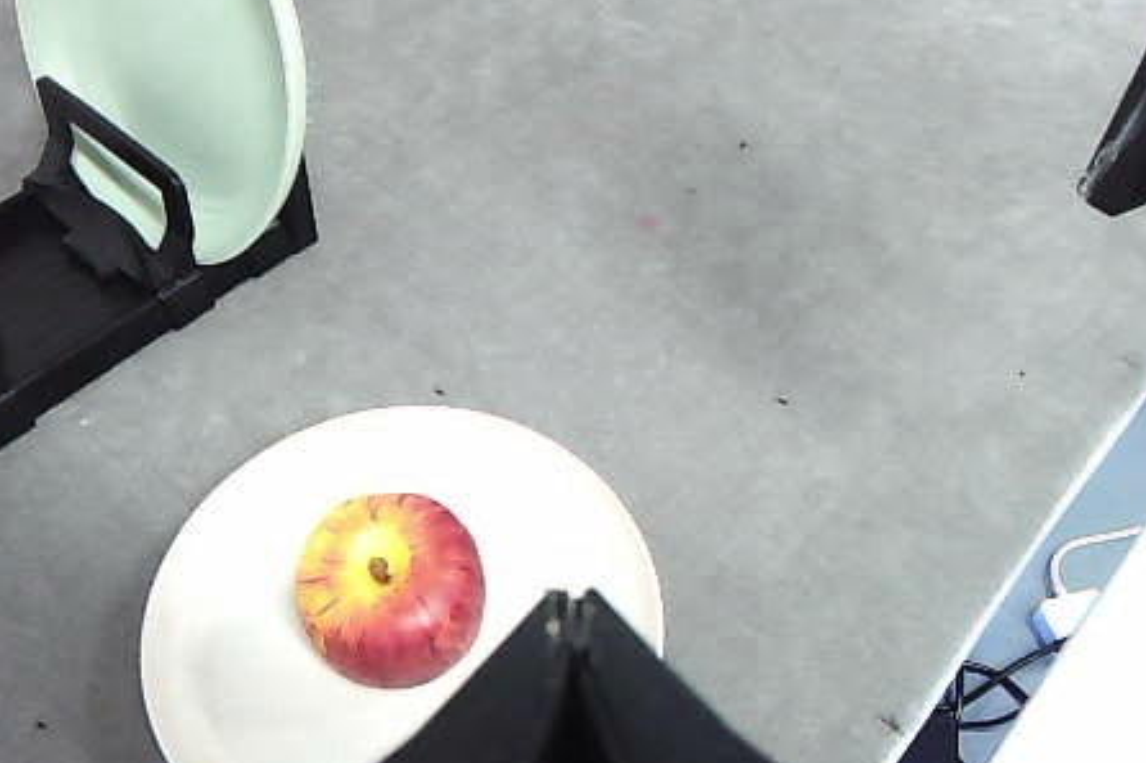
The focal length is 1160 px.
1. Would the apple make it through a 0.14 m-wide passage?
Yes.
2. Determine the distance from the plate located at column 263, row 730 to the apple located at column 389, row 576. Use m.
Approx. 0.075 m.
